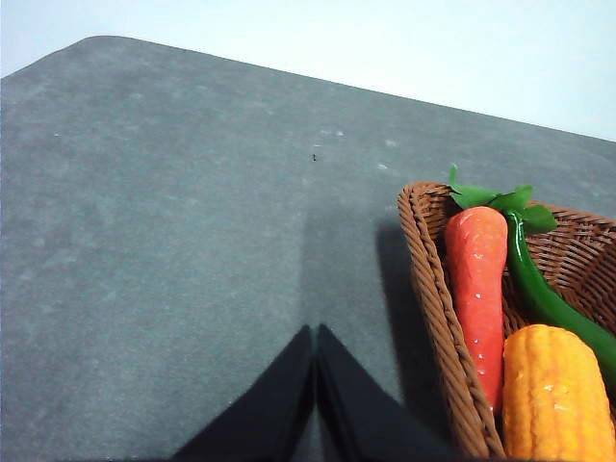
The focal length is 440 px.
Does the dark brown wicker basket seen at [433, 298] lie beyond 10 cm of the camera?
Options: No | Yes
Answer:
Yes
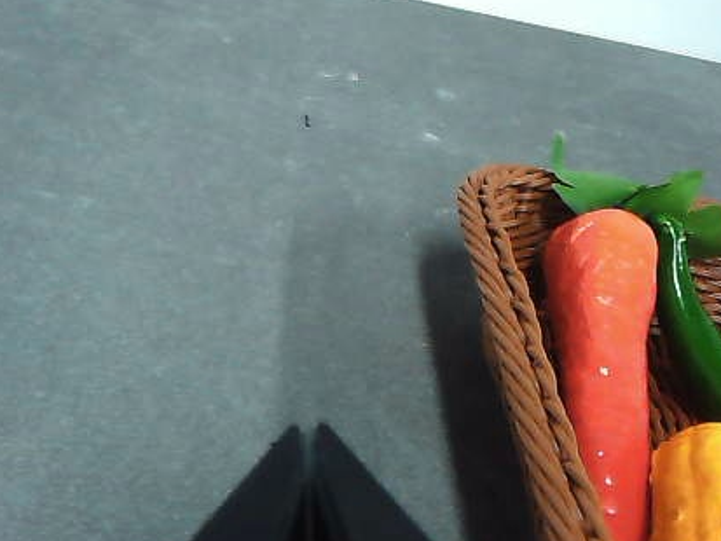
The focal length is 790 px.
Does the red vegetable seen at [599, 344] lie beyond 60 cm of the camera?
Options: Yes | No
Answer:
No
